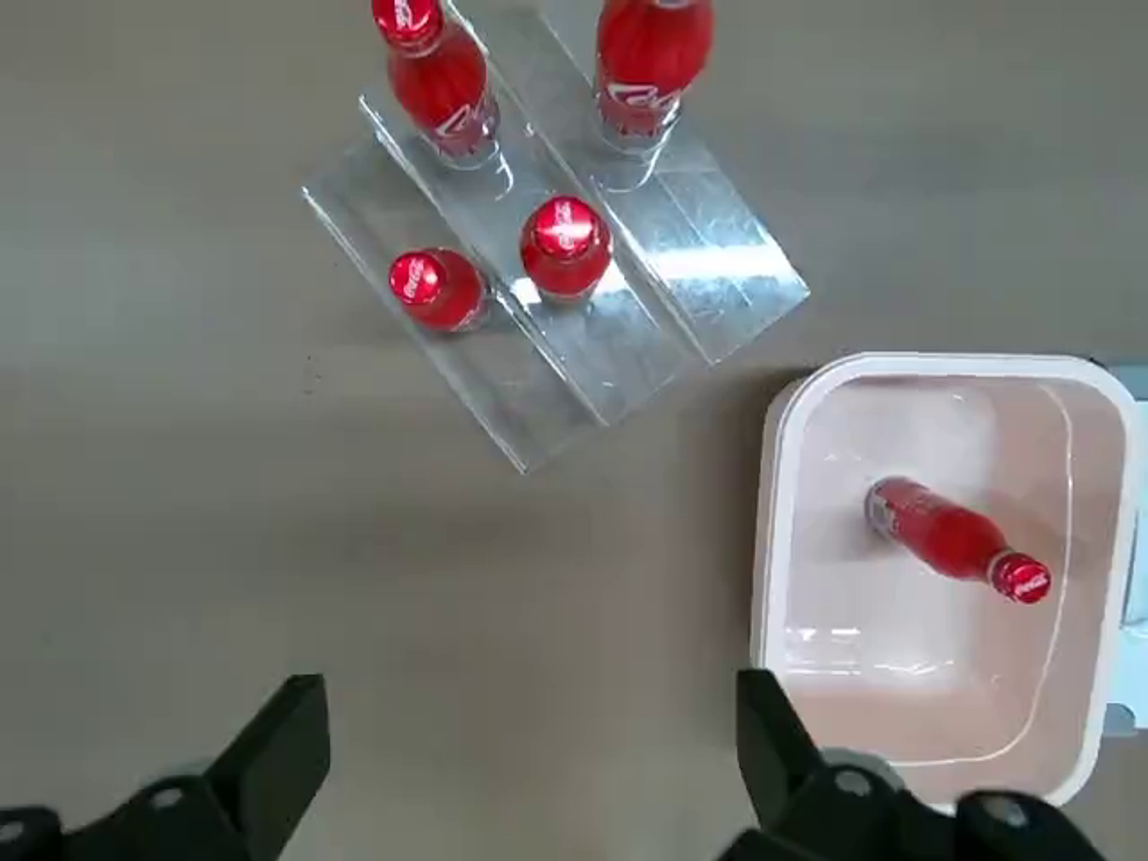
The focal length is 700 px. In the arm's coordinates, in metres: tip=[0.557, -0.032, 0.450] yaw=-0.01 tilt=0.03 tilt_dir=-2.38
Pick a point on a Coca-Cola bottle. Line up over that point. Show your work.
Coca-Cola bottle: at (655, 43)
Where the gripper would land: (578, 427)
Error right in the picture ≈ 0.040 m
Error up in the picture ≈ 0.197 m
Picture right, in the arm's axes = (cos(yaw), sin(yaw)) = (cos(-0.01), sin(-0.01)) = (1.000, -0.010)
Picture up, in the arm's axes = (-sin(yaw), cos(yaw)) = (0.010, 1.000)
Move = error right × picture right + error up × picture up = 0.040 × (1.000, -0.010) + 0.197 × (0.010, 1.000) = (0.042, 0.197) m
New position = tip + move = (0.557, -0.032) + (0.042, 0.197) = (0.599, 0.165) m
Distance to move = √(0.042² + 0.197²) = 0.201 m
Lined up already (within 0.02 m)? 0.201 ≥ 0.02, so no
